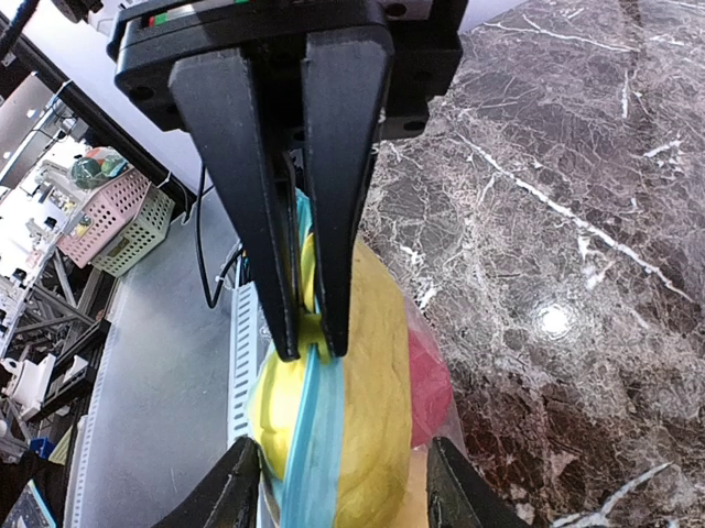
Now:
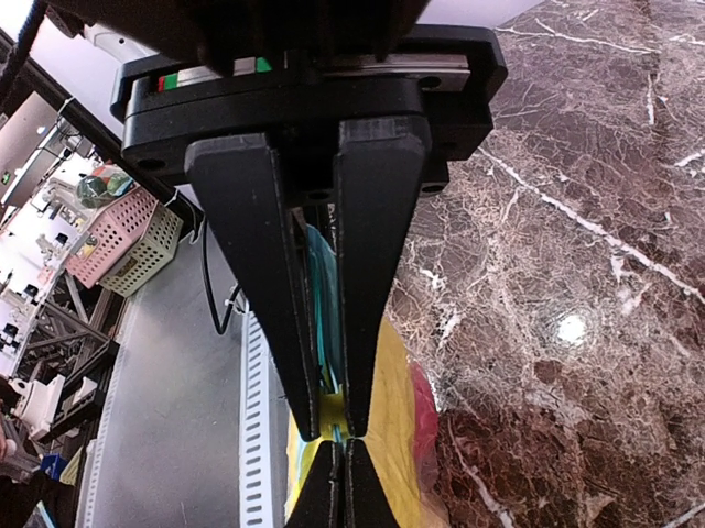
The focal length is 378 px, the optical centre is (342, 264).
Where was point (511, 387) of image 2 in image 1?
[482, 353]
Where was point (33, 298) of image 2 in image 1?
[21, 282]
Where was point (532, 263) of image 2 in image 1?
[504, 241]
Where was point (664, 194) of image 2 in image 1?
[632, 181]
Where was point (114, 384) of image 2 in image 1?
[104, 361]
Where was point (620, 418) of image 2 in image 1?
[583, 382]
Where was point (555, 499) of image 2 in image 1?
[522, 457]
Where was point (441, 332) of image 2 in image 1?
[418, 303]
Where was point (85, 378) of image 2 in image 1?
[76, 357]
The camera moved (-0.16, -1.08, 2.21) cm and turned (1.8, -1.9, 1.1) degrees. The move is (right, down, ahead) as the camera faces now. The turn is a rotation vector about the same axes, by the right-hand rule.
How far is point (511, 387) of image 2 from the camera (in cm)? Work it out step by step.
Match in image 1: (482, 353)
Lens distortion: too large to triangulate
Depth ≈ 20.3 cm
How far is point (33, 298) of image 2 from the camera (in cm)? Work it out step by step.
Match in image 1: (21, 282)
Lens distortion: too large to triangulate
Depth ≈ 266.3 cm
